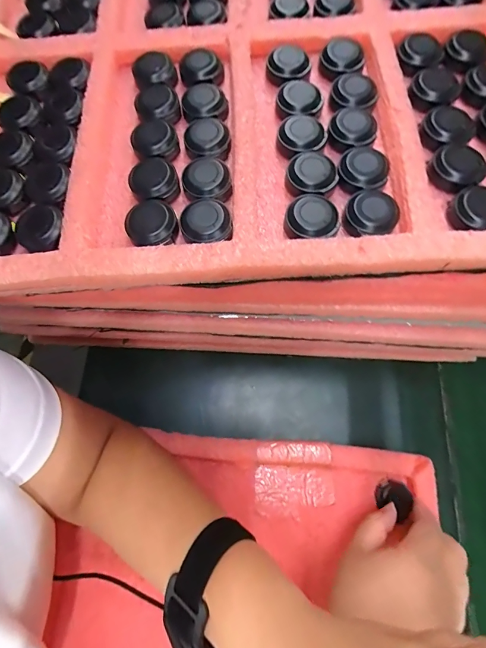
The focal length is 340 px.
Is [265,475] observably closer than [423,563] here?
No

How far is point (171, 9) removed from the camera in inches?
9.42

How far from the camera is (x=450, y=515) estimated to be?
0.363m

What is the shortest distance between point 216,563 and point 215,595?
0.016 metres

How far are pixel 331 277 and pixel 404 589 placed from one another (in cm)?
22.7

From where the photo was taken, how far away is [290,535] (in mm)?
339

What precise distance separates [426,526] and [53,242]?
34.2 cm

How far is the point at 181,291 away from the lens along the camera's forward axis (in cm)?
21.2

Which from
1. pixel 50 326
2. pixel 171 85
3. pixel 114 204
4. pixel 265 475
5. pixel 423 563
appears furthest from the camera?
pixel 265 475

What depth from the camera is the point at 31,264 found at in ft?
0.600

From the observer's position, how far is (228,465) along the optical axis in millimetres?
354

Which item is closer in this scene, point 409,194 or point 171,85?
point 409,194

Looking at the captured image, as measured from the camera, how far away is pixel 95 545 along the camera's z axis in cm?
34.1

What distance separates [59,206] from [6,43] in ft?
0.545

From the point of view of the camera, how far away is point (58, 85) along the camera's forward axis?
230 millimetres

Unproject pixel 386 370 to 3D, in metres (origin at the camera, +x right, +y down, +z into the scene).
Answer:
(0.163, 0.052, 0.399)

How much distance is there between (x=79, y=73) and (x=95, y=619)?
44.8 cm

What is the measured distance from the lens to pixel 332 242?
0.184 meters

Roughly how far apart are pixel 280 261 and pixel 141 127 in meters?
0.128

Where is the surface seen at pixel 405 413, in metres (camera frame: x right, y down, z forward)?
(0.181, 0.098, 0.394)

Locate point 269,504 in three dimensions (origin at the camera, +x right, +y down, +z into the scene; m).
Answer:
(0.026, 0.178, 0.348)

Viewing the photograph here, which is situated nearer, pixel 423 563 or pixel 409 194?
pixel 409 194

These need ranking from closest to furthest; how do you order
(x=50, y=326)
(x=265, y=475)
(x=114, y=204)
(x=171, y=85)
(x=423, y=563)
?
(x=114, y=204) < (x=171, y=85) < (x=423, y=563) < (x=50, y=326) < (x=265, y=475)
